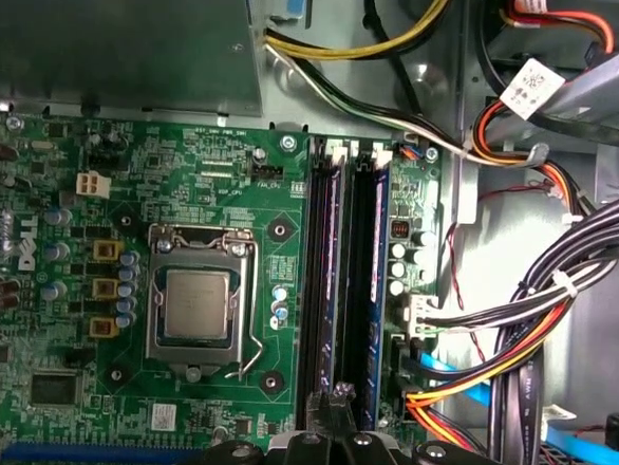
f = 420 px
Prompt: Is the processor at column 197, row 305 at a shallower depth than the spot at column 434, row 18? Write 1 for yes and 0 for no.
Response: 0

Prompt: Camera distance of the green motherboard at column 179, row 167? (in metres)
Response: 0.206 metres

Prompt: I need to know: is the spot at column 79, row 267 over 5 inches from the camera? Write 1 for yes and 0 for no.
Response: 1

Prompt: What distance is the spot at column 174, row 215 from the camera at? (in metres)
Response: 0.205 metres

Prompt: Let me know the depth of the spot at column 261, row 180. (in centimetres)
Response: 20.8 centimetres

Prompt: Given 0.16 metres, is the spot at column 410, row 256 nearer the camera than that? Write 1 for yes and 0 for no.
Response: 0

